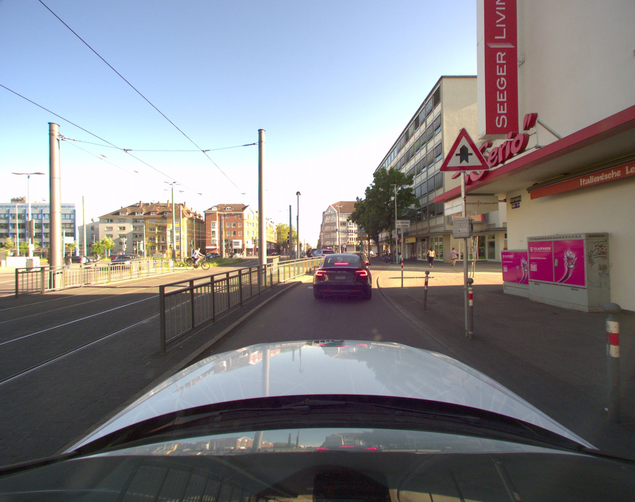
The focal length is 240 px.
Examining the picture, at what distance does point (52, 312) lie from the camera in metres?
5.88

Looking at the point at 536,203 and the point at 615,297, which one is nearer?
the point at 615,297

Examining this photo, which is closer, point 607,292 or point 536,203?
point 607,292

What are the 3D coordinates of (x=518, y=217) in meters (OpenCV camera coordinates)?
(6.20, -1.00, 7.48)

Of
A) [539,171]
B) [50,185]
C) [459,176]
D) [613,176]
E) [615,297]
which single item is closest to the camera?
[459,176]

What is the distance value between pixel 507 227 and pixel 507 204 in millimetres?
738

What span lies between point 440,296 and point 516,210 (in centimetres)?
369

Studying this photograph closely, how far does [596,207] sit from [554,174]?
4.02 ft

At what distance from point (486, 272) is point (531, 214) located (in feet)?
31.4

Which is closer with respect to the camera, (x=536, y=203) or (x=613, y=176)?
(x=613, y=176)

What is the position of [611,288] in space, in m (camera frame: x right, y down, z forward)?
(6.28, 0.84, 5.15)

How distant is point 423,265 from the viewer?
2208cm

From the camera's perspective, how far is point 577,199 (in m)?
5.81

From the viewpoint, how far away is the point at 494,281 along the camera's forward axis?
34.5ft

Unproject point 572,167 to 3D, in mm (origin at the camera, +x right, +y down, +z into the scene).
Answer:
(5880, -1901, 5572)

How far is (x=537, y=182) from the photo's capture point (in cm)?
674

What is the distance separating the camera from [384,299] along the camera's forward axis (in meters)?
7.45

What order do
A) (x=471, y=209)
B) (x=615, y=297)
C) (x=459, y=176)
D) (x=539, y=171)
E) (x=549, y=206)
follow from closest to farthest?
1. (x=459, y=176)
2. (x=615, y=297)
3. (x=539, y=171)
4. (x=549, y=206)
5. (x=471, y=209)

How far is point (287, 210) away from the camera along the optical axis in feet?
85.9

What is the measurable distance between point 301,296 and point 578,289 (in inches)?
275

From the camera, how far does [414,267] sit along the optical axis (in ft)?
64.5

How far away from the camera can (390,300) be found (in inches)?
279

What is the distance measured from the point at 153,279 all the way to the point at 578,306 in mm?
16612
